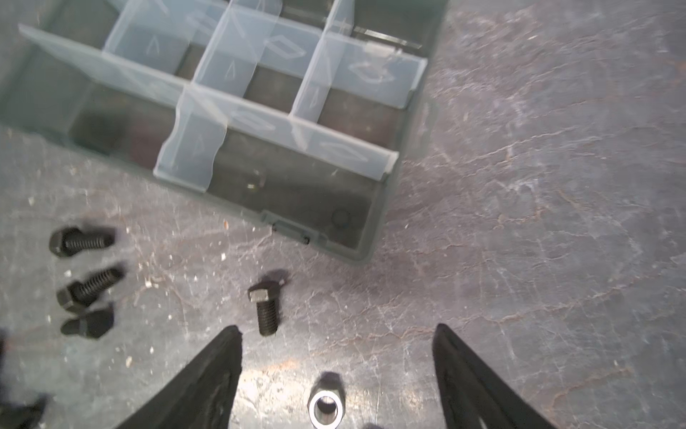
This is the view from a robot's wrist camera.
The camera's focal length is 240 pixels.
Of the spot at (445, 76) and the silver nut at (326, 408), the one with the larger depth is the spot at (445, 76).
